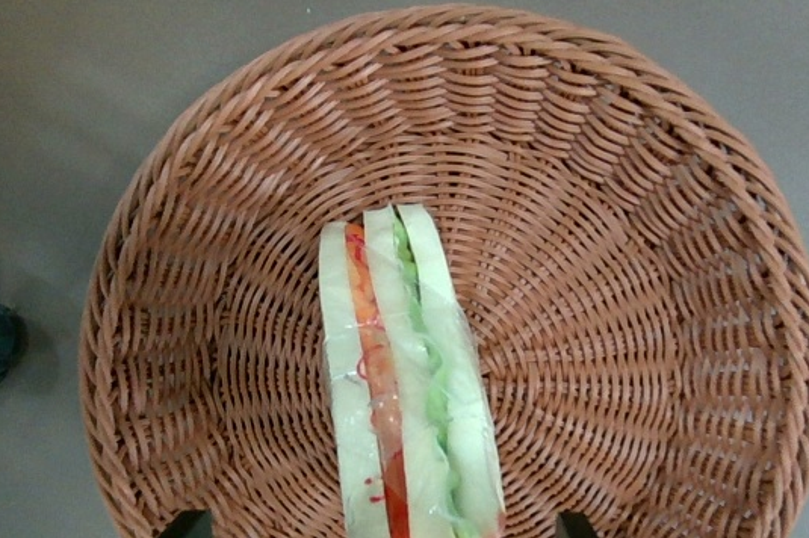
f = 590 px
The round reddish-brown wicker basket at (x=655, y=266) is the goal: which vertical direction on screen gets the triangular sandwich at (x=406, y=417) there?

up

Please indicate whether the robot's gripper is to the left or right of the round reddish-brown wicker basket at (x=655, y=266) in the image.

left

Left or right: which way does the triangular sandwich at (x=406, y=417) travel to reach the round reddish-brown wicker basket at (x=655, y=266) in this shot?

right

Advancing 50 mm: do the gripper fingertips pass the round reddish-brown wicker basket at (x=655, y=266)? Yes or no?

No.

